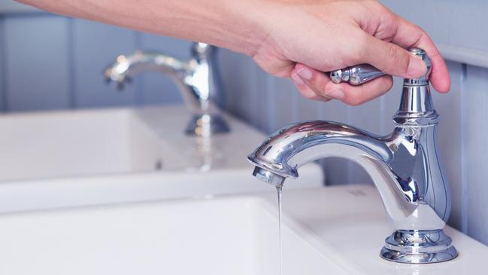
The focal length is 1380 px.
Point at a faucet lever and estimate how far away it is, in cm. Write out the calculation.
Position in the image: (375, 73)
Endpoints: (330, 77), (431, 67)
Size in pixels = sqrt((431 - 330)**2 + (77 - 67)**2) = 101 px
Actual size ~ 7.1 cm
Depth = focal length * actual size / size in pixels = 1380 * 7.1 / 101 = 97.0 cm
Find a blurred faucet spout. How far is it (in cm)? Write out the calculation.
Position in the image: (185, 79)
Endpoints: (120, 55), (228, 129)
Size in pixels = sqrt((228 - 120)**2 + (129 - 55)**2) = 131 px
Actual size ~ 14.5 cm
Depth = focal length * actual size / size in pixels = 1380 * 14.5 / 131 = 152.7 cm
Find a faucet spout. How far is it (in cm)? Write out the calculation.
Position in the image: (385, 166)
Endpoints: (289, 126), (450, 206)
Size in pixels = sqrt((450 - 289)**2 + (206 - 126)**2) = 180 px
Actual size ~ 12.7 cm
Depth = focal length * actual size / size in pixels = 1380 * 12.7 / 180 = 97.4 cm
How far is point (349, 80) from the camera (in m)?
0.974
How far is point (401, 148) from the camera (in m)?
0.976
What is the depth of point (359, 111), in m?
1.245
